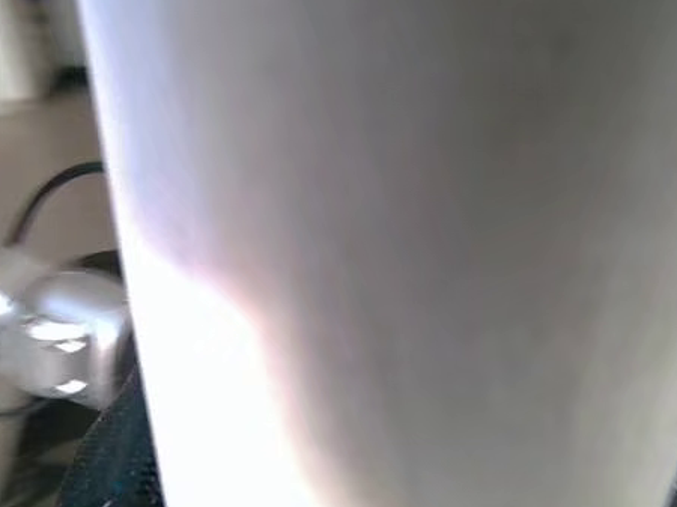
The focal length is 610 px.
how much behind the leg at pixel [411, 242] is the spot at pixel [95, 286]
23.3 centimetres
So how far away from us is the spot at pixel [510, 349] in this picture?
5.7 centimetres
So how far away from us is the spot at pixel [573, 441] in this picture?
6.1 centimetres
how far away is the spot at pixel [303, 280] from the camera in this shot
5.5 centimetres
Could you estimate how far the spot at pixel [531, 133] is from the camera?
5.0 centimetres
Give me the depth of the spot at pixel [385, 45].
4.8 centimetres
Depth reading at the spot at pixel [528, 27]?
4.7 centimetres
